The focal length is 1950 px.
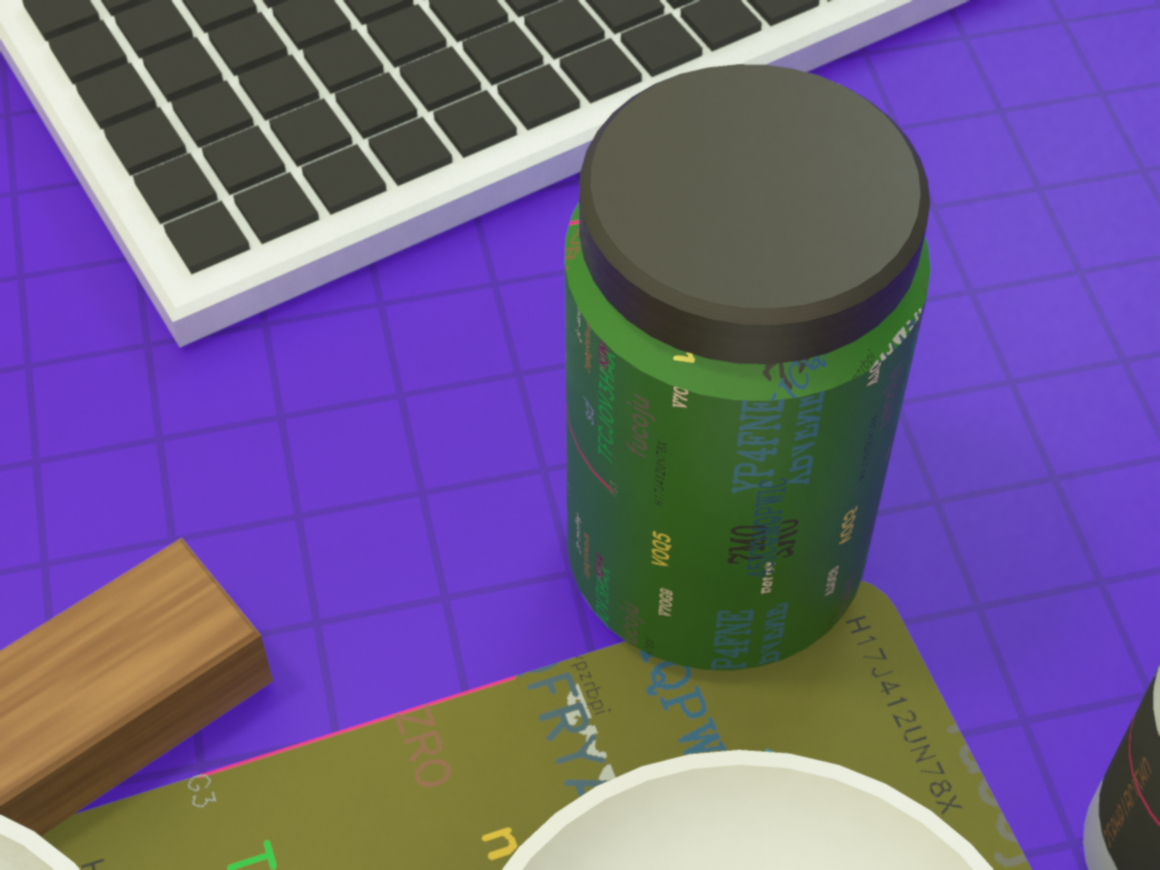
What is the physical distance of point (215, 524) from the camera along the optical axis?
1.488ft

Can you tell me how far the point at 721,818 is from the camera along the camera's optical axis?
38.2 centimetres

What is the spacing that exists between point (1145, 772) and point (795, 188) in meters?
0.128

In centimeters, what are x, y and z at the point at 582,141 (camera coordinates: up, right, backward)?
(7.6, 0.1, -50.7)

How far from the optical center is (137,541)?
0.451 metres

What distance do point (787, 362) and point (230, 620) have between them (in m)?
0.140

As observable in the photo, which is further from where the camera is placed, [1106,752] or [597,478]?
[1106,752]

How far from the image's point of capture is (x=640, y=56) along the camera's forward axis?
0.519 metres

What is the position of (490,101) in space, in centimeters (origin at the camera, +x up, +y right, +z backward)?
(8.7, -2.3, -50.9)

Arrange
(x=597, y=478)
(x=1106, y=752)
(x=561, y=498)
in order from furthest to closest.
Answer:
(x=561, y=498), (x=1106, y=752), (x=597, y=478)

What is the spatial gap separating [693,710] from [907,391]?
0.103 meters

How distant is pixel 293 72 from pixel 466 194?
6.1cm

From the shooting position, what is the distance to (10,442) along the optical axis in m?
0.467

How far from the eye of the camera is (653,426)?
35.8 centimetres

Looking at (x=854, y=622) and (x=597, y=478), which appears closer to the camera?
(x=597, y=478)

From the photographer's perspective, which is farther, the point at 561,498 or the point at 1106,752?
the point at 561,498

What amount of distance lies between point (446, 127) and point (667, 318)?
185 mm

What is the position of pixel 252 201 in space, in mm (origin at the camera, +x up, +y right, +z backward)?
(58, -82, -489)

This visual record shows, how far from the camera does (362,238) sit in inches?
19.21

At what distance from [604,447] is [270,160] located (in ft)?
0.535

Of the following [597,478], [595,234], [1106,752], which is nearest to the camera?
[595,234]

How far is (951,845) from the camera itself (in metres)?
0.364

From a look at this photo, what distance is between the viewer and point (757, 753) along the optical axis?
0.375m
